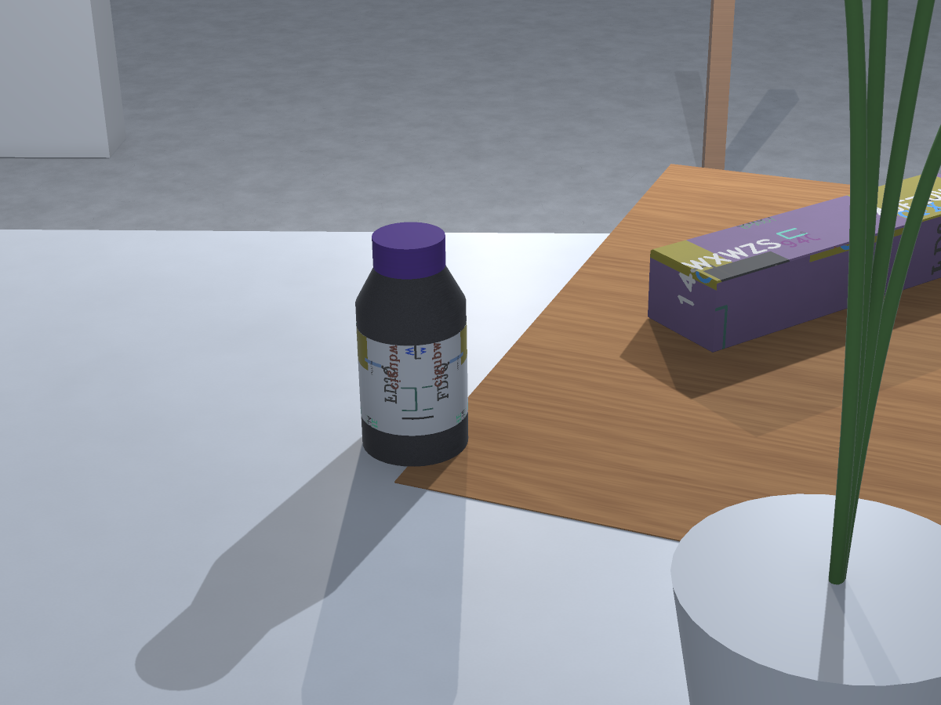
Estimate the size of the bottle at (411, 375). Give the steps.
Real size ~ 10.3 cm
Endpoints: (408, 222), (414, 466)
Size in pixels = sqrt((414 - 408)**2 + (466 - 222)**2) = 244 px
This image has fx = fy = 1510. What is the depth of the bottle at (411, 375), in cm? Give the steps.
Distance from the camera = focal length * real size / size in pixels = 1510 * 10.3 / 244 = 63.7 cm
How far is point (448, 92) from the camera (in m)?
3.709
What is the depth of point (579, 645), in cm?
52.7
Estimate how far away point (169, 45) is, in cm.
414.2
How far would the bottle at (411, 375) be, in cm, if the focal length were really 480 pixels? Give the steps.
Distance from the camera = focal length * real size / size in pixels = 480 * 10.3 / 244 = 20.3 cm
